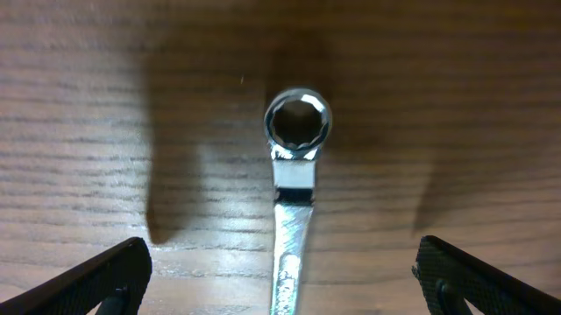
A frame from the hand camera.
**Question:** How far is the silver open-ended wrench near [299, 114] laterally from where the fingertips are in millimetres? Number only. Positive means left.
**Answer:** -6

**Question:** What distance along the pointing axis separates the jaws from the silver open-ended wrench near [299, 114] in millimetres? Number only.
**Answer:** 8

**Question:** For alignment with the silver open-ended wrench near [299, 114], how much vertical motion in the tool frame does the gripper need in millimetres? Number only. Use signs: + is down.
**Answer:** -48

